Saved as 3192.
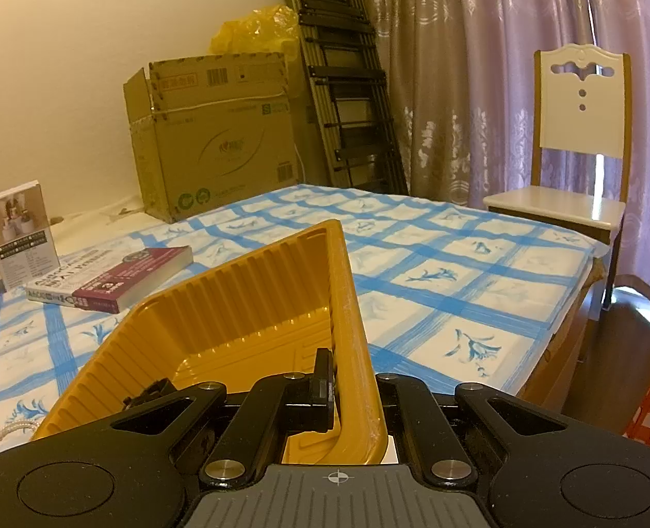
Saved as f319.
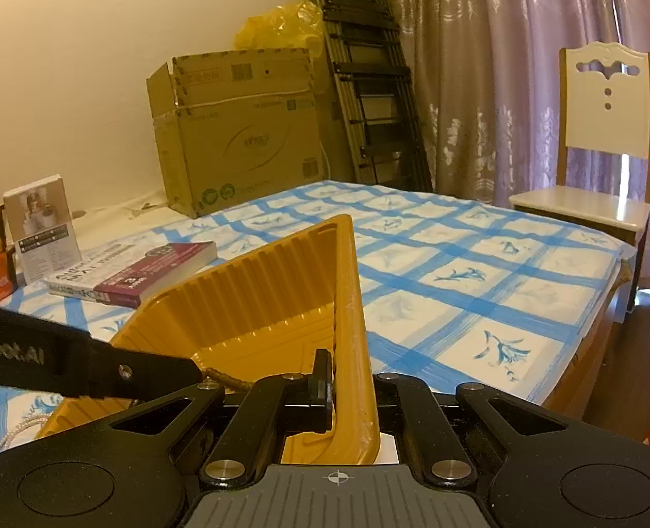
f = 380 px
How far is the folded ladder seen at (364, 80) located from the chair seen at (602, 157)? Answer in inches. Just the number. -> 40.2
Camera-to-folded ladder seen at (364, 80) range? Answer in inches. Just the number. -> 60.2
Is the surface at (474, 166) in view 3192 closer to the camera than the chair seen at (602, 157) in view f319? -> No
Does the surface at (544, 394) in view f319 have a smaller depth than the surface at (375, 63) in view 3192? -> Yes
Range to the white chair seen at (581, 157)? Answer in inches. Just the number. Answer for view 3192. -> 44.3
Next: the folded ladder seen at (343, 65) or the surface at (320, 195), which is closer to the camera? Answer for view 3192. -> surface at (320, 195)
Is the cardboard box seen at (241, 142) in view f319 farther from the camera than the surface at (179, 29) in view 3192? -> No
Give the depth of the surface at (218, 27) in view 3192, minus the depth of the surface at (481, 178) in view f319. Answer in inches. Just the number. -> -11.1
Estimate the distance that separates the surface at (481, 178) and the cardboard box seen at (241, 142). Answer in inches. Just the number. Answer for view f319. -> 43.5
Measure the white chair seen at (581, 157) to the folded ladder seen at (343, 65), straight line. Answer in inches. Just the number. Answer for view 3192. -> 42.7
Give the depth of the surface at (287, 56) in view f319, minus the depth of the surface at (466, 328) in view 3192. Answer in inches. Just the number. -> 22.6
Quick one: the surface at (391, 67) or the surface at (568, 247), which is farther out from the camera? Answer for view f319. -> surface at (391, 67)
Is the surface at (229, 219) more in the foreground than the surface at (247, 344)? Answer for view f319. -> No
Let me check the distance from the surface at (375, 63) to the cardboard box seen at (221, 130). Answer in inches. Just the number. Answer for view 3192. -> 44.3
